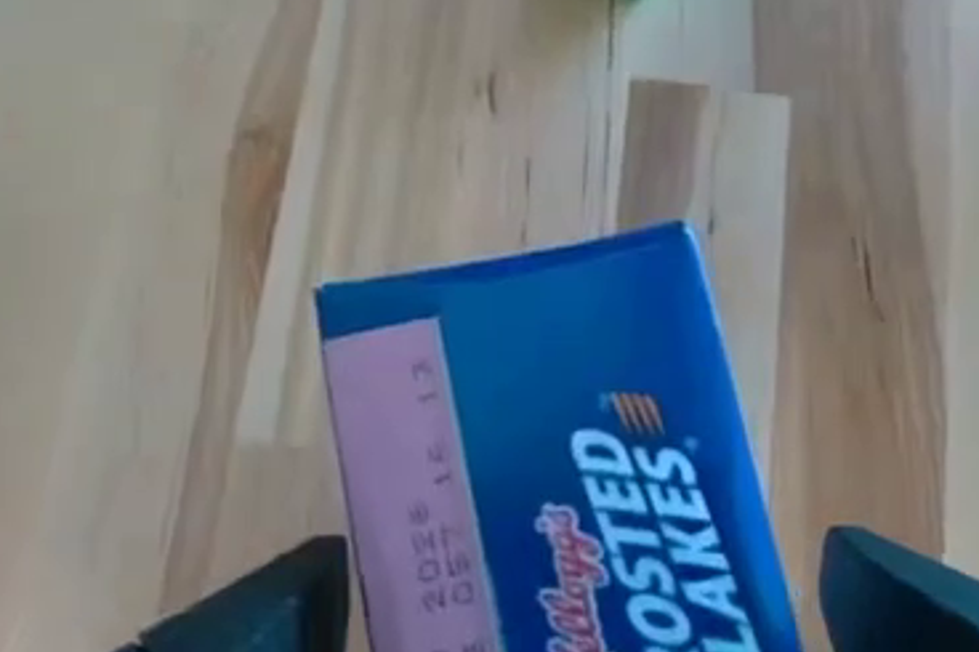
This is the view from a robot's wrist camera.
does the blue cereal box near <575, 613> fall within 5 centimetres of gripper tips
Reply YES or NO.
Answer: YES
